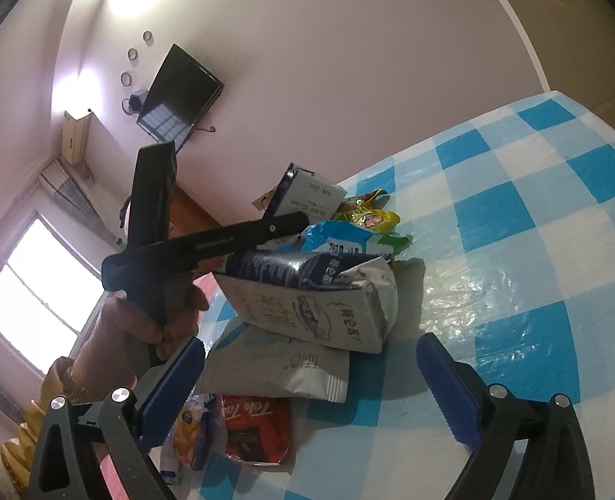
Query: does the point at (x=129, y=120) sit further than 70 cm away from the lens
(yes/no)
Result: yes
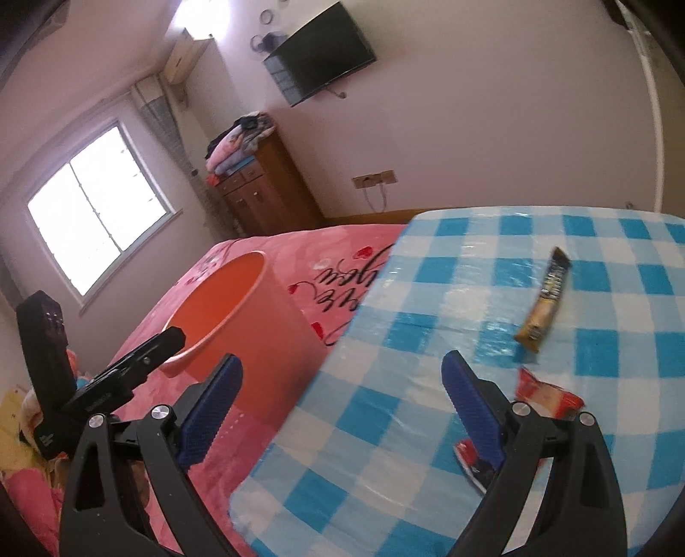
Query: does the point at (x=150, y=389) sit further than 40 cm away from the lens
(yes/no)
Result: yes
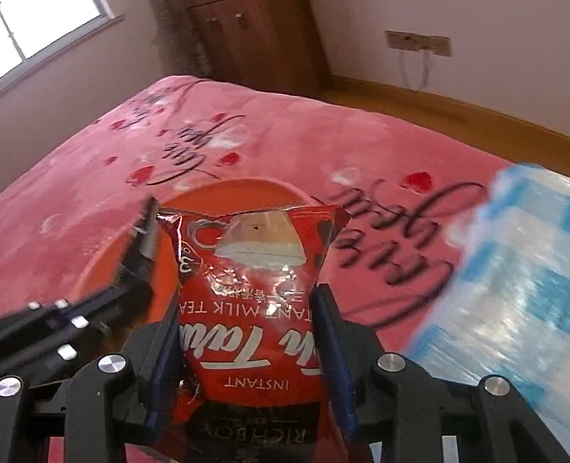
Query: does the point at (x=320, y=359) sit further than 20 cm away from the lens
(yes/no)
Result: no
